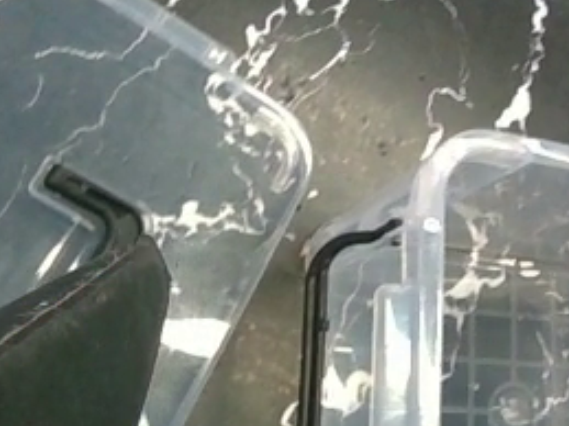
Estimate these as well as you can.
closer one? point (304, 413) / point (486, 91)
point (304, 413)

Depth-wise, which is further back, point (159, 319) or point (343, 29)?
point (343, 29)

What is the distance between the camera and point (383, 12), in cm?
40.4 centimeters

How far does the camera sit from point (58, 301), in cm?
12.1 centimeters

